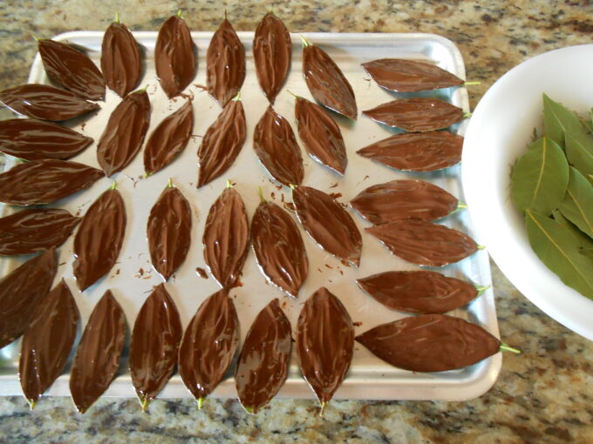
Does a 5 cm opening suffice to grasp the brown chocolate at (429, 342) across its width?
yes

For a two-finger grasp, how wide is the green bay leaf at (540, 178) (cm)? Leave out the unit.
3.2

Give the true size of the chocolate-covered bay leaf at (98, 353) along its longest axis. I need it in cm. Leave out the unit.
7.3

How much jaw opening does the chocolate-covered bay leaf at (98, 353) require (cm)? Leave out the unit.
2.5

